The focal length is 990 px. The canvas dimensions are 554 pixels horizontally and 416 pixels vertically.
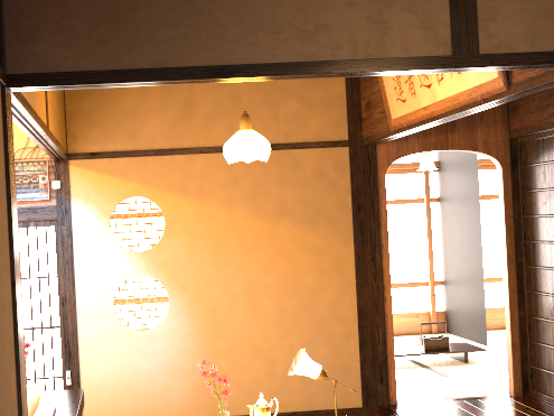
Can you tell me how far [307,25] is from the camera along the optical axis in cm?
371

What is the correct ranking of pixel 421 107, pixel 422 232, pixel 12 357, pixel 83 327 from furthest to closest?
pixel 422 232
pixel 83 327
pixel 421 107
pixel 12 357

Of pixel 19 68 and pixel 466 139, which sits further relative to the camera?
pixel 466 139

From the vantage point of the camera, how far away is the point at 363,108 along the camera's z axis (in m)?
7.67

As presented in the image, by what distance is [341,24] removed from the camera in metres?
3.73

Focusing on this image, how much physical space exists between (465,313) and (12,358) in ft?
28.6

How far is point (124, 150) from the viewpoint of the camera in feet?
24.4

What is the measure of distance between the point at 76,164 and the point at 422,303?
32.9ft

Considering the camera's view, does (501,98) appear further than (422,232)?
No

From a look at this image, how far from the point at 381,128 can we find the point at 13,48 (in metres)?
4.01

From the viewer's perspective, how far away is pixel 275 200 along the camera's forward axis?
7.61m

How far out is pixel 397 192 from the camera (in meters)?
16.5

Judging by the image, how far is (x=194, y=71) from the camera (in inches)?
143

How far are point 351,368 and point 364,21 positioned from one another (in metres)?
4.38

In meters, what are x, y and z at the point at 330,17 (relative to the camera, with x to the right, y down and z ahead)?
(0.20, -0.70, 3.72)

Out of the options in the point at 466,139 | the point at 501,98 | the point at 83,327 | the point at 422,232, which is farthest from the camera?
the point at 422,232

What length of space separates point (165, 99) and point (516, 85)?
11.1 ft

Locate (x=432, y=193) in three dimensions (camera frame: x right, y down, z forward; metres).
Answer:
(2.54, -0.24, 16.62)

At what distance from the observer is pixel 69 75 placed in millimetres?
3564

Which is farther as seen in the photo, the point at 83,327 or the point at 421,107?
the point at 83,327

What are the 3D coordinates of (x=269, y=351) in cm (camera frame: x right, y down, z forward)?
(-6, 109, 758)

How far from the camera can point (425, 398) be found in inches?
313

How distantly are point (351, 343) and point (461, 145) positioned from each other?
5.74 feet
